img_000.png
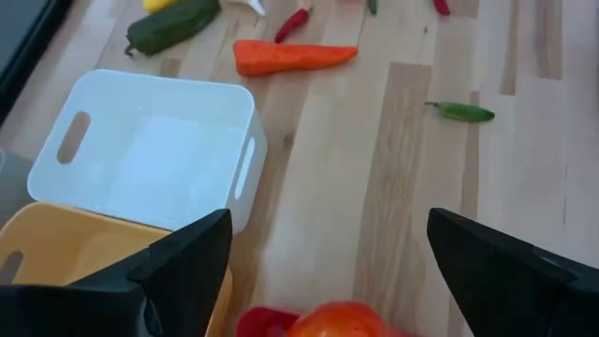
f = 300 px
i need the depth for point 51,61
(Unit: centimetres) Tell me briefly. Point 51,61 sits about 43.3 cm away.
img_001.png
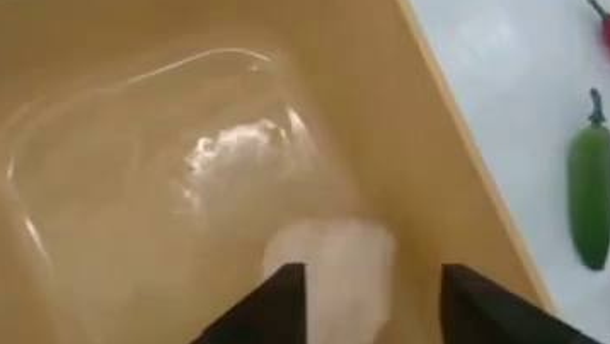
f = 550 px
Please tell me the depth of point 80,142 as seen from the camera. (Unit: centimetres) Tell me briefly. Close to 19.8 cm.
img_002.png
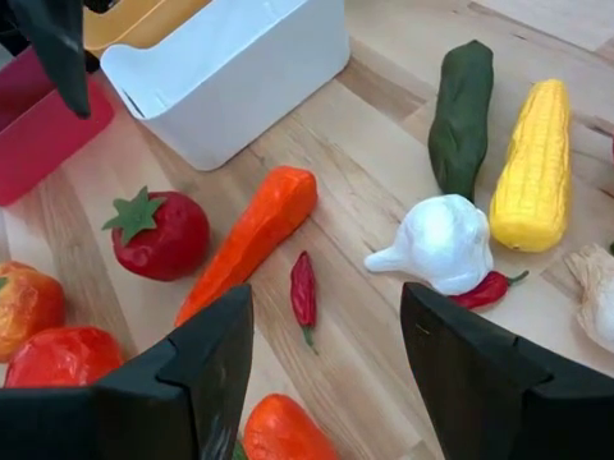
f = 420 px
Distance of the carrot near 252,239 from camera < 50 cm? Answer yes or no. Yes.
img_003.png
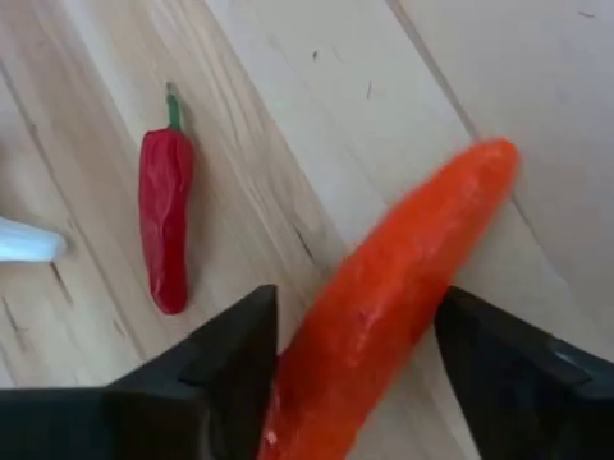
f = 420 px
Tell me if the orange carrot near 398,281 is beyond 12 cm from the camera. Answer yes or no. No.
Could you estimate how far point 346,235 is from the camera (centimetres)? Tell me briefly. Maybe 11.2 cm.
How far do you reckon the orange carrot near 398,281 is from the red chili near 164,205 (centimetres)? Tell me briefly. About 6.9 cm.
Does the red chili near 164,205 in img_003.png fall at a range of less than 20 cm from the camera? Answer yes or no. Yes.
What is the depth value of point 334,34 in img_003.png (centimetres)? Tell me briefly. Estimated at 11.4 cm.
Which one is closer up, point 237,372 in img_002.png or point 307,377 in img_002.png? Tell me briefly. Pretty sure it's point 237,372 in img_002.png.
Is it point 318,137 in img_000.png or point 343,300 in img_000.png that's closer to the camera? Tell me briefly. Should be point 343,300 in img_000.png.
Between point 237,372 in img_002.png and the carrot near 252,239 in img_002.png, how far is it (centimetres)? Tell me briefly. About 21.1 cm apart.
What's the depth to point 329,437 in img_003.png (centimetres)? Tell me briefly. Looks like 8.7 cm.
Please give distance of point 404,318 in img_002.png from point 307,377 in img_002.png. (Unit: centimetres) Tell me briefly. Straight line: 17.1 cm.
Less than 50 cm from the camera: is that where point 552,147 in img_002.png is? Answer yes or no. Yes.
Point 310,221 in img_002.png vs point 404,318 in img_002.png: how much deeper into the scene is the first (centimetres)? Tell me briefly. Point 310,221 in img_002.png is farther by 20.9 cm.
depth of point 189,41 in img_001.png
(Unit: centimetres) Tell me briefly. It's 20.5 cm away.
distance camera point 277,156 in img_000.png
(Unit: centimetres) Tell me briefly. Somewhere near 33.7 cm.
